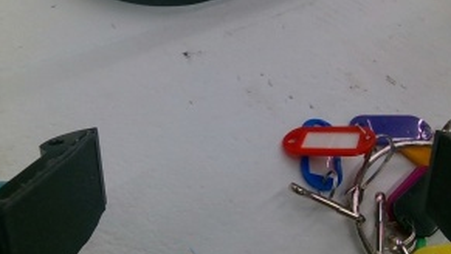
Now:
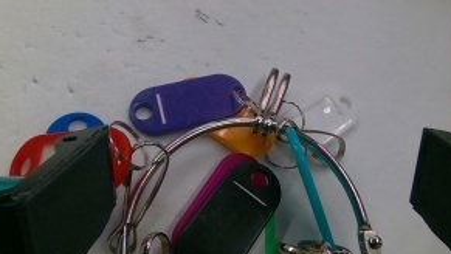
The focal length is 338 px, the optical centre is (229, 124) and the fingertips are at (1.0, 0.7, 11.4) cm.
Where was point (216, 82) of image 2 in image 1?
[408, 120]
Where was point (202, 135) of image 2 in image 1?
[397, 150]
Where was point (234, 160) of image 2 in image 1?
[423, 169]
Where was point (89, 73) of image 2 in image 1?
[321, 99]
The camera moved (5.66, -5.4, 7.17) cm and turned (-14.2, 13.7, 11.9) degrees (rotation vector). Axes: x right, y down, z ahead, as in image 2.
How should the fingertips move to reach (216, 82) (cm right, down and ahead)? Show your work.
Same point in image 1: (408, 120)
Lens distortion: small
Corrected for the turn = (408, 120) rotated by (14.2, -13.7, -11.9) degrees = (307, 11)
Shift in x = 307 − 216 = 91 px
Pixels from centre = 307 − 229 = 78 px
Depth = (focal length × move right − pixels from centre × move ahead) / shift = (338 × 5.66 − 78 × 7.17) / 91 = (1913.08 − 559.26) / 91 = 1353.82 / 91 = 14.9 cm
Right of the camera = (x − centre x) × depth / focal length = (216 − 229) × 14.9 / 338 = -0.6 cm
Down from the camera = (y − centre y) × depth / focal length = (82 − 124) × 14.9 / 338 = -1.9 cm
From the fingertips = (right, down, depth) − fingertips = (-0.6, -1.9, 14.9) − (1.0, 0.7, 11.4) = (-1.6, -2.6, 3.5) cm
Between the fingers? no
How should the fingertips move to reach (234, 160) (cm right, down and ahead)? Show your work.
Same point in image 1: (423, 169)
Lens distortion: small
Corrected for the turn = (423, 169) rotated by (14.2, -13.7, -11.9) degrees = (325, 55)
Shift in y = 55 − 160 = -105 px
Pixels from centre = 55 − 124 = -69 px
Depth = (focal length × move down − pixels from centre × move ahead) / shift = (338 × (-5.4) − (-69) × 7.17) / (-105) = (-1825.2 − (-494.73)) / (-105) = -1330.47 / (-105) = 12.7 cm
Right of the camera = (x − centre x) × depth / focal length = (234 − 229) × 12.7 / 338 = 0.2 cm
Down from the camera = (y − centre y) × depth / focal length = (160 − 124) × 12.7 / 338 = 1.4 cm
From the fingertips = (right, down, depth) − fingertips = (0.2, 1.4, 12.7) − (1.0, 0.7, 11.4) = (-0.8, 0.7, 1.3) cm
Between the fingers? maybe
